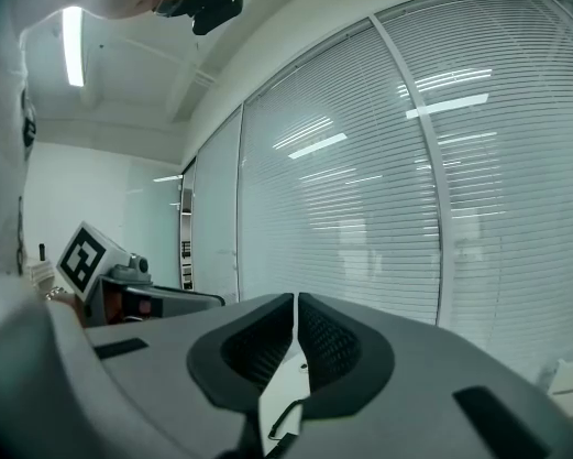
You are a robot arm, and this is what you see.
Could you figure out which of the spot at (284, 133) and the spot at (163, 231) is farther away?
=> spot at (163, 231)
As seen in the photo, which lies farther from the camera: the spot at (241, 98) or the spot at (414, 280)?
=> spot at (241, 98)
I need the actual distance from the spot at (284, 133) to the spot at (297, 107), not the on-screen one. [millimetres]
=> 161
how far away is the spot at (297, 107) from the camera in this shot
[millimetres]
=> 750
